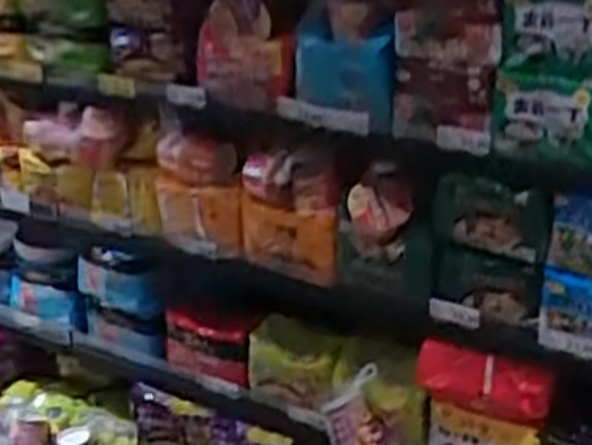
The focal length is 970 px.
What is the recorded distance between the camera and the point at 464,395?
1.523 m

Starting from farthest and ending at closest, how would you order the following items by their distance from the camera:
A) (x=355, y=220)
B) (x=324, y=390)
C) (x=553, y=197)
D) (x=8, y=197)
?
(x=8, y=197) → (x=324, y=390) → (x=355, y=220) → (x=553, y=197)

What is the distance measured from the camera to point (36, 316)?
214.3 cm

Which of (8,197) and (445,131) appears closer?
(445,131)

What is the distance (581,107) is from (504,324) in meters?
0.364

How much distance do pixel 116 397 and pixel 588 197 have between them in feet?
3.849

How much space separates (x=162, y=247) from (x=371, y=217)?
47.7 centimetres

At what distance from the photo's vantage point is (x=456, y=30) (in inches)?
55.60

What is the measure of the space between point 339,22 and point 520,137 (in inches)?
13.01

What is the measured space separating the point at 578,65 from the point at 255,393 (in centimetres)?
86.7

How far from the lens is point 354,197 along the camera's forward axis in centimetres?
155.1

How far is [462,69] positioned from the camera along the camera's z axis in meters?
1.414

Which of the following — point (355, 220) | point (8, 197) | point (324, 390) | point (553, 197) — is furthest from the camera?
point (8, 197)

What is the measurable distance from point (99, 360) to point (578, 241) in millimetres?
1114

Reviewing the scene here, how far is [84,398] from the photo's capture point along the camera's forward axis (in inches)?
84.51

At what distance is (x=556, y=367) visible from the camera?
1.483 m

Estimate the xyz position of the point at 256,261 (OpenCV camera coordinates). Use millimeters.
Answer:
(-69, 69, 1705)

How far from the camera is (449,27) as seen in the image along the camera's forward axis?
1.419m

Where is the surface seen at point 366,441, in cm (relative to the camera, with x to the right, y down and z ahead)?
(11.9, 36.6, 161.4)

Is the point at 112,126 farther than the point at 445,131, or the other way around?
the point at 112,126

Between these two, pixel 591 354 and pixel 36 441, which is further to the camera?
pixel 36 441

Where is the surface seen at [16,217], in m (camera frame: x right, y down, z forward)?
(-0.582, -0.010, 2.050)

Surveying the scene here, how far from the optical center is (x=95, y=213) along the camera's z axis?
1940mm
